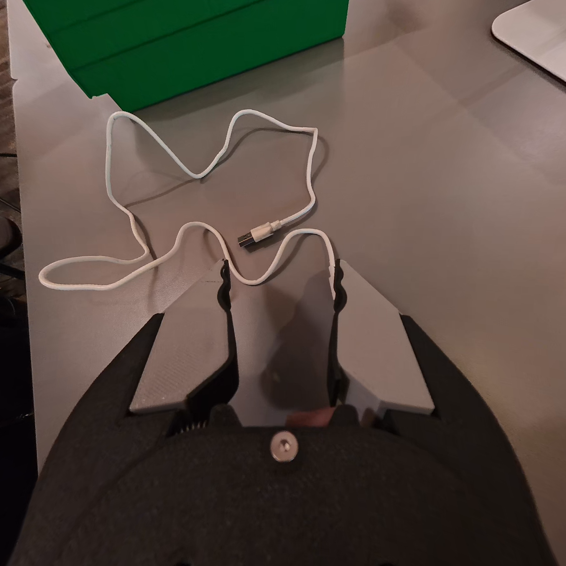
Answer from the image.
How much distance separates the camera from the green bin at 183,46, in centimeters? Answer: 23.1 cm
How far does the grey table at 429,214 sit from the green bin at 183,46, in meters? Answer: 0.278 m
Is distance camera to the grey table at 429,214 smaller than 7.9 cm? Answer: nope
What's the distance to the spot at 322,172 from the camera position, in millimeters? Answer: 205 mm
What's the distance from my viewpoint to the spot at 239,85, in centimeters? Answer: 26.4 cm
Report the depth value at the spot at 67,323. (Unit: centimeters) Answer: 19.0 cm
